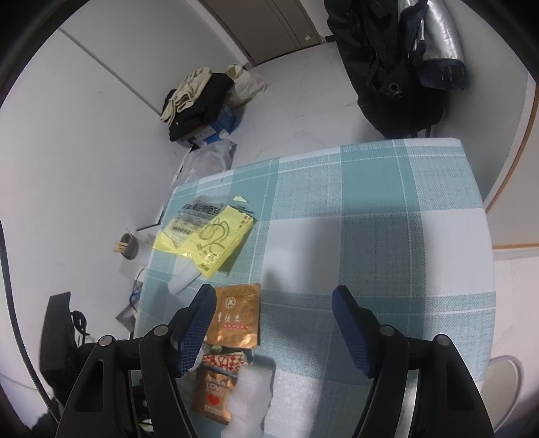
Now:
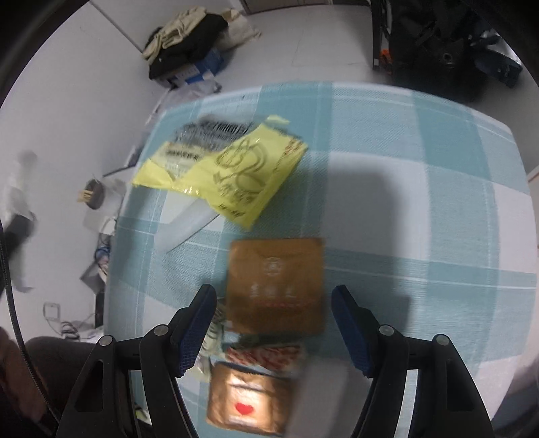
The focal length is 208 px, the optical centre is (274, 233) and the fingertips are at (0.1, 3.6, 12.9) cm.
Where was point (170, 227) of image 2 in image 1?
[178, 277]
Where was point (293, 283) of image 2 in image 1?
[241, 313]
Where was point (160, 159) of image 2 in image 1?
[168, 232]
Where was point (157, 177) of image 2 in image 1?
[167, 244]
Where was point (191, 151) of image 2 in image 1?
[186, 228]
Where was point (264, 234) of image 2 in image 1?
[227, 282]
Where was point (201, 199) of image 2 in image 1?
[193, 260]
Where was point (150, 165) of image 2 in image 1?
[163, 236]
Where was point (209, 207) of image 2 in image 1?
[195, 265]
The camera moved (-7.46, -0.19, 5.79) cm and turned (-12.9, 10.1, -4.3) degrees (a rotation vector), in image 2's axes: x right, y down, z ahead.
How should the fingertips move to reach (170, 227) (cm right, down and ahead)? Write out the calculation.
Same point in image 1: (178, 277)
Lens distortion: too large to triangulate
Depth ~ 15.4 cm
Right of the camera ~ -8.4 cm
Down from the camera ~ -0.4 cm
From the fingertips = (right, down, depth) - fingertips = (-8.4, -0.4, 15.4) - (0.1, 3.6, 12.9) = (-8.5, -4.0, 2.5) cm
Would the fingertips close on that exact spot? no
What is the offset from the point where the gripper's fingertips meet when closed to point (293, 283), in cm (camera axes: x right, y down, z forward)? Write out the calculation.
Same point in image 1: (241, 313)
Lens distortion: small
Without the rotation = (241, 313) rotated by (12.9, -10.1, 4.3) degrees = (201, 261)
Disparity in x = 201 - 293 = -92 px
Pixels from centre = 201 - 274 = -73 px
Depth = (focal length * move right - pixels from centre * move ahead) / disparity = (208 * (-7.46) - (-73) * 5.79) / (-92) = (-1551.68 - (-422.67)) / (-92) = -1129.01 / (-92) = 12.3 cm
Right of the camera = (x - centre x) * depth / focal length = (293 - 274) * 12.3 / 208 = 1.1 cm
Down from the camera = (y - centre y) * depth / focal length = (283 - 233) * 12.3 / 208 = 3.0 cm
From the fingertips = (right, down, depth) - fingertips = (1.1, 3.0, 12.3) - (0.1, 3.6, 12.9) = (1.0, -0.6, -0.6) cm
Would the fingertips close on that exact spot? yes
